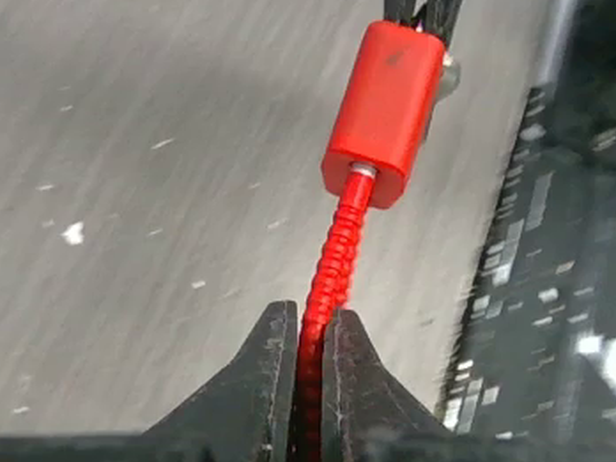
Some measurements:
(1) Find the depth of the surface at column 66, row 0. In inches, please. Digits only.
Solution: 14.7
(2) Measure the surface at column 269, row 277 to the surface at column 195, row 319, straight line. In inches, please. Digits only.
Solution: 1.7
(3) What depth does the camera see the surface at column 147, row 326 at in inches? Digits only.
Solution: 12.6
